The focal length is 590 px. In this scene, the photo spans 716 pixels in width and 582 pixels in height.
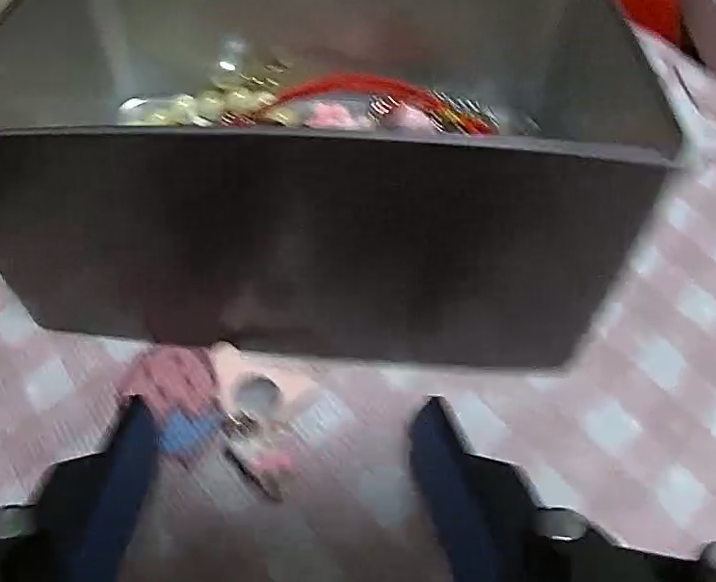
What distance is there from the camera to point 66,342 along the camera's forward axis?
0.456 feet

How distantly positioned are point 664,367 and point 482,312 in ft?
0.194

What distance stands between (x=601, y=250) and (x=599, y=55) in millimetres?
53

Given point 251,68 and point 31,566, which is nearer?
point 31,566

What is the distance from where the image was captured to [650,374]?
0.445 ft

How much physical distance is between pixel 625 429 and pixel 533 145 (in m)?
0.079

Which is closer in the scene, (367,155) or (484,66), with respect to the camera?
(367,155)

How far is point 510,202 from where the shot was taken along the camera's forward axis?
9.2 centimetres

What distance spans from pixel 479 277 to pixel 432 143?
0.033 metres

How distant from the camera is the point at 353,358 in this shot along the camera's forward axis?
13.6 centimetres

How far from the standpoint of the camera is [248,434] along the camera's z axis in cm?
12.1

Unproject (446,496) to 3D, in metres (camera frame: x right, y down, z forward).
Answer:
(0.016, 0.036, 0.099)

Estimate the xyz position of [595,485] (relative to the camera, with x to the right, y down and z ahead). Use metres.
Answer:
(0.054, 0.043, 0.121)

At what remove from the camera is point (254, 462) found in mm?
117

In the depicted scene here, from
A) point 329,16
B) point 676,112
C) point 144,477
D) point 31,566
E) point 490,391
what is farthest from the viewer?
point 329,16

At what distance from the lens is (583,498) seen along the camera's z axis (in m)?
0.119

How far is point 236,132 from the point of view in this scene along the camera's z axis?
8.4cm
